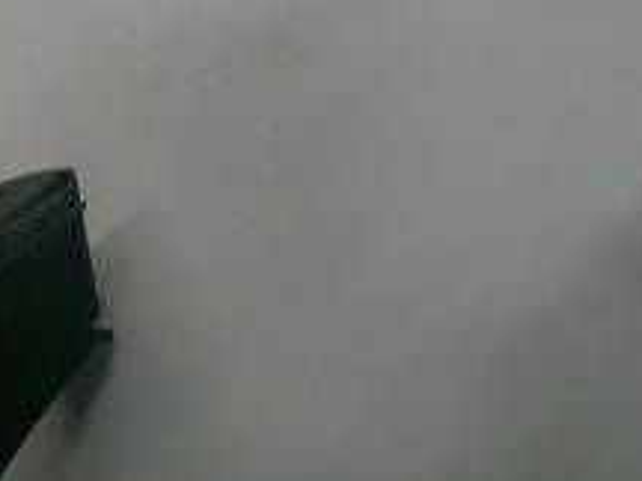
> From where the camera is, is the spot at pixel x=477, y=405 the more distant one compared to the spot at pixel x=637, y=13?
no
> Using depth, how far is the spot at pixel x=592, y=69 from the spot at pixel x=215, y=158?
~6.9 cm
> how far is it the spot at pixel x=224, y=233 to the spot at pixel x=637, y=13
~8.8 cm
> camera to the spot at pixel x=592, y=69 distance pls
~11.3 cm
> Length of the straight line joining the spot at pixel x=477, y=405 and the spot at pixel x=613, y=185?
~4.4 cm
